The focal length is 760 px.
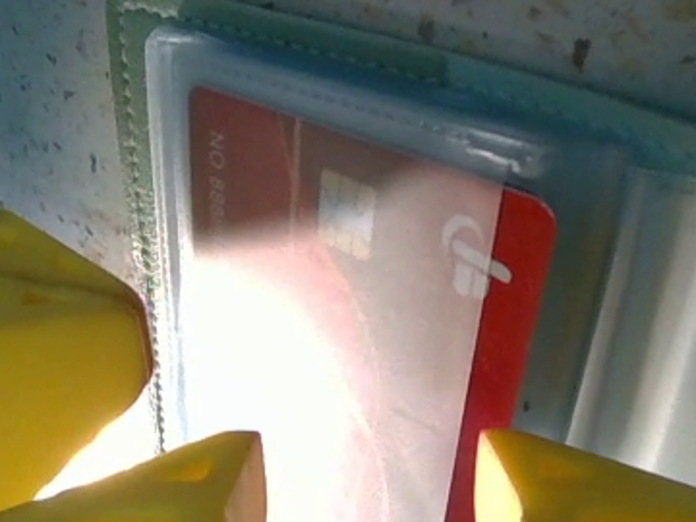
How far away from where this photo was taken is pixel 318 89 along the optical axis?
0.304ft

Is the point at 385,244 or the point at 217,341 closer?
the point at 385,244

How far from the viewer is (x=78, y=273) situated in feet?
0.370

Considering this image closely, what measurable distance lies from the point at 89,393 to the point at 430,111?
5.9 cm

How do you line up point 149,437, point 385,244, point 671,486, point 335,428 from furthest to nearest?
point 149,437
point 335,428
point 385,244
point 671,486

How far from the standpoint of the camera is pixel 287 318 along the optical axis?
0.113 metres

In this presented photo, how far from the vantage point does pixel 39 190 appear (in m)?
0.170

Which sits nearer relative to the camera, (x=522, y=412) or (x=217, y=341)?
(x=522, y=412)

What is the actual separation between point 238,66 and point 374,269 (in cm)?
3.2

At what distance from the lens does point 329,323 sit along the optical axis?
0.108 meters

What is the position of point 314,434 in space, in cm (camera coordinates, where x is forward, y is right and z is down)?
(12.1, -0.5, 2.7)

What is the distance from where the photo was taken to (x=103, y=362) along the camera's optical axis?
0.346 ft

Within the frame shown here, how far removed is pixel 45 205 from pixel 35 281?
0.072 m

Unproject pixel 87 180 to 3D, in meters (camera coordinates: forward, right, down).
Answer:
(0.156, -0.054, -0.017)

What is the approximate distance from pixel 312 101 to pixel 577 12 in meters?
0.033

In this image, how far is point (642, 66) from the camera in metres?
0.079

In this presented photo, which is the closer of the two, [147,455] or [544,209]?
[544,209]

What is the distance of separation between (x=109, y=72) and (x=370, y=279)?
0.071m

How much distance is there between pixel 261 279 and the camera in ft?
0.368

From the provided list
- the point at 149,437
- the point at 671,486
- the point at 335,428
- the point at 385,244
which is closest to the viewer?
the point at 671,486

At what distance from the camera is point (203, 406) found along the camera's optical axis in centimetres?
13.9

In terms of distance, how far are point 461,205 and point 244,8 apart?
4.5cm

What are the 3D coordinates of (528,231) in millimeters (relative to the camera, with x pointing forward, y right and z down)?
(83, 20, -3)
